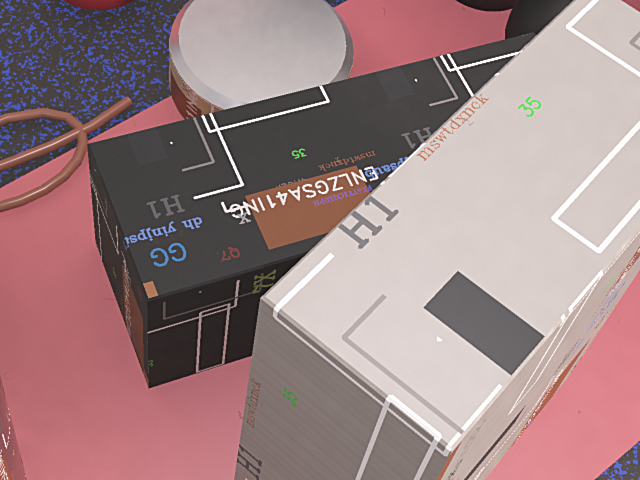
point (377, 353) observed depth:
11.2 inches.
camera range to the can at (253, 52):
21.2 inches.
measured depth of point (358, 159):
18.3 inches.
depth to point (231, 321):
18.1 inches.
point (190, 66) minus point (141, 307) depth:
3.6 inches.
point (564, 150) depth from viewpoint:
12.8 inches.
